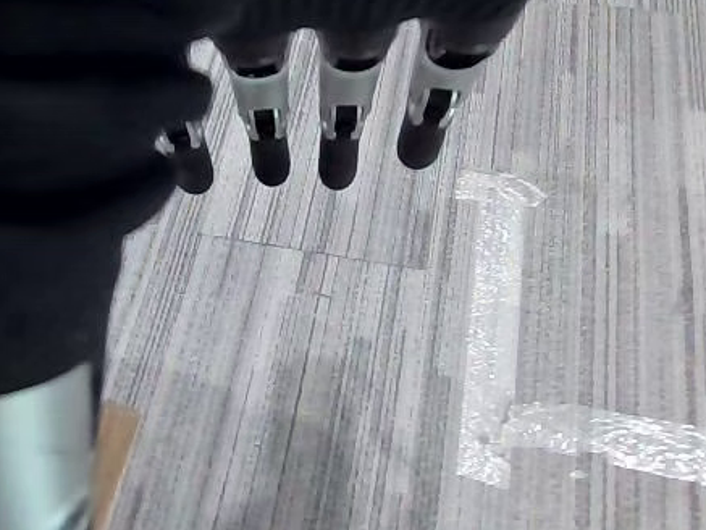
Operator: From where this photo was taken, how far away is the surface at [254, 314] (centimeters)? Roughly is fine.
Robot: The camera is 67 centimeters from the surface at [254, 314].
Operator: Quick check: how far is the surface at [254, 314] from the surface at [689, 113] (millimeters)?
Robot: About 691 millimeters, straight-line.
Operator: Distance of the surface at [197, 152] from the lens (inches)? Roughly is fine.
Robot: Somewhere near 8 inches.
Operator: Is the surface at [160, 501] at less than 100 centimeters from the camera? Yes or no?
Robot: Yes.
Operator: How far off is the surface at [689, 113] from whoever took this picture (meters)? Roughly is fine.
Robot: About 0.83 meters.
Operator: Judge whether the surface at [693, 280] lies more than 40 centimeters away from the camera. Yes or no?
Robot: Yes.
